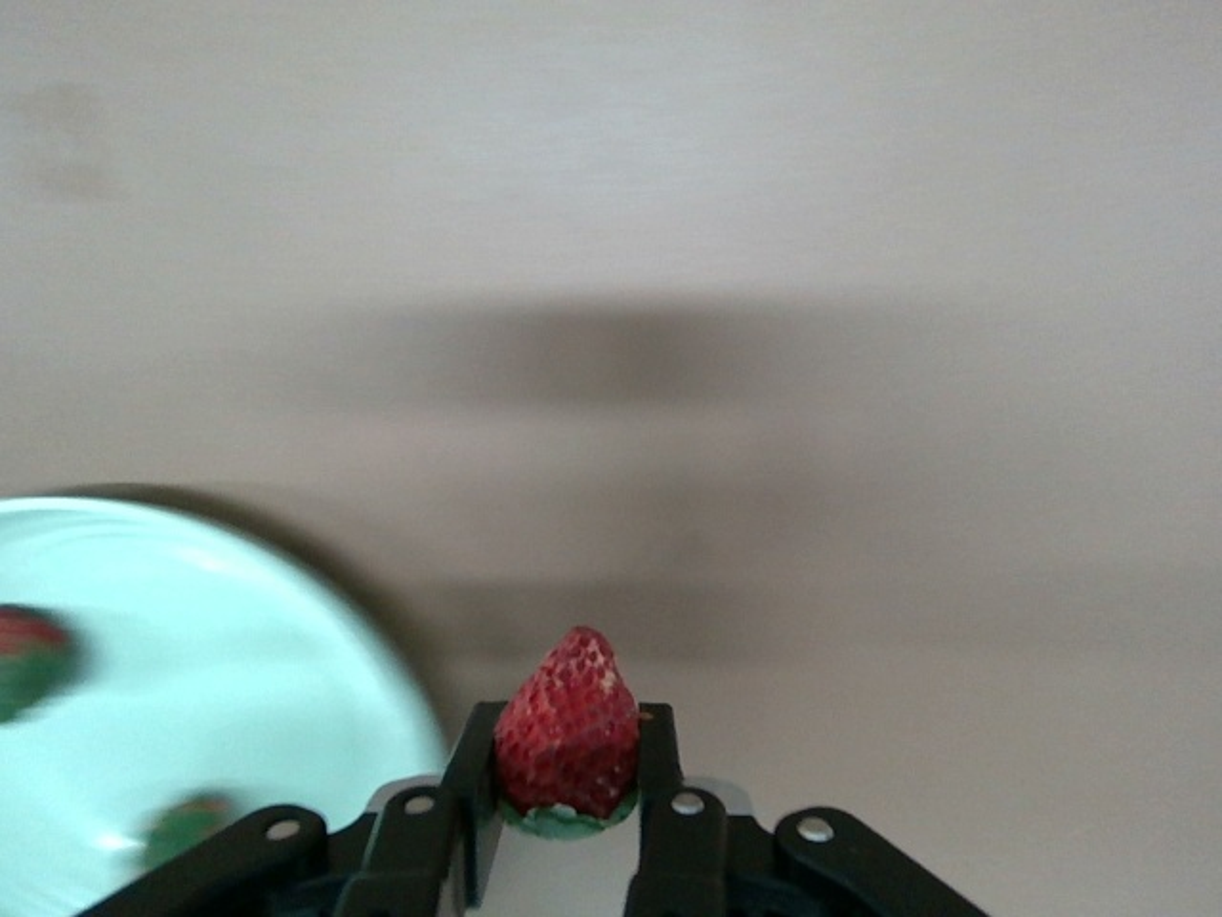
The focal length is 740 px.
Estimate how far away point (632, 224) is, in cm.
20.6
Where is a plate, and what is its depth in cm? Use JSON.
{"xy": [235, 679], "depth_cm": 24.4}
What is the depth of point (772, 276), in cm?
20.9
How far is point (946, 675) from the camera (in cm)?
24.6
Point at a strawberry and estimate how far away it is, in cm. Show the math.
Location: (566, 736)
Endpoints: (567, 635), (567, 835)
Size in pixels = 835 - 635 = 200 px
Actual size: about 3.6 cm
Depth = focal length * actual size / size in pixels = 740 * 3.6 / 200 = 13.3 cm
